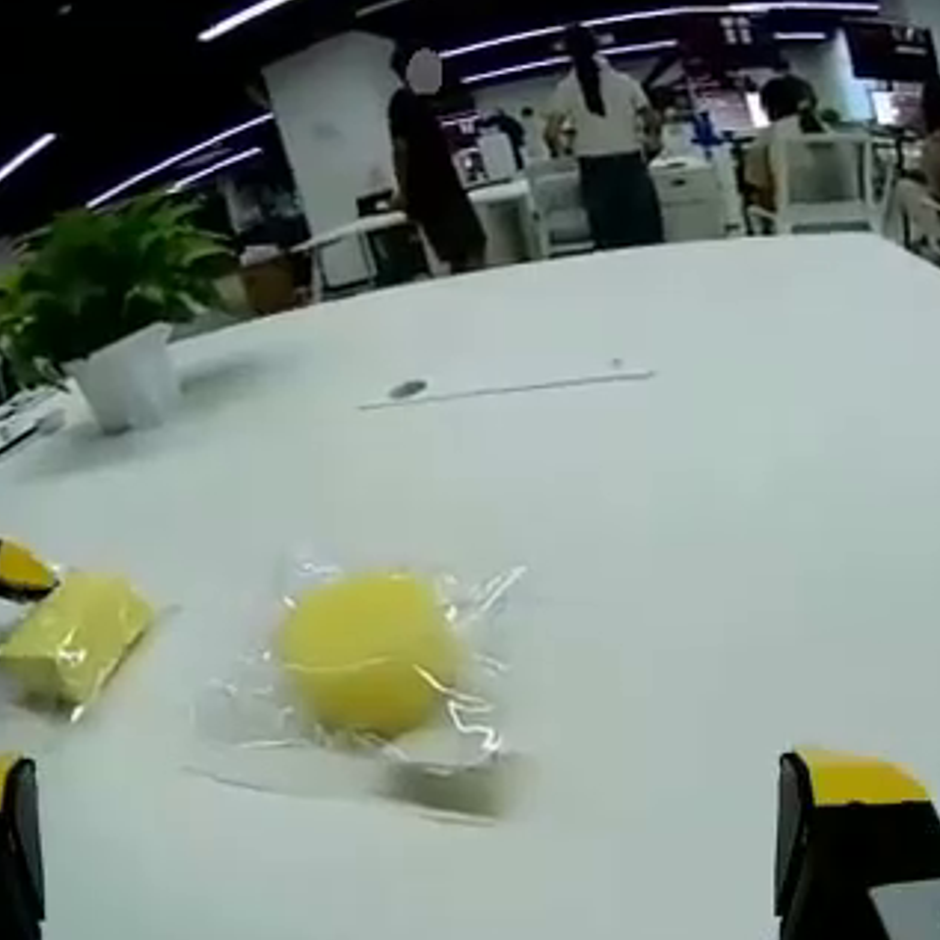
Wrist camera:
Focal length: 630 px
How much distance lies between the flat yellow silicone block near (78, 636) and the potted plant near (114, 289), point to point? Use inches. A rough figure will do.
22

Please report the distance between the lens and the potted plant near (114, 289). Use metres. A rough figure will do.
0.73

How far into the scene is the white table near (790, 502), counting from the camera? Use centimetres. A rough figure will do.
31

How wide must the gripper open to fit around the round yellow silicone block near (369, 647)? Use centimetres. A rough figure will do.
8

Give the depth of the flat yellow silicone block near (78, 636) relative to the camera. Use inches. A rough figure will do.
13

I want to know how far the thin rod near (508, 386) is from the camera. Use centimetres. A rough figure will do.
57

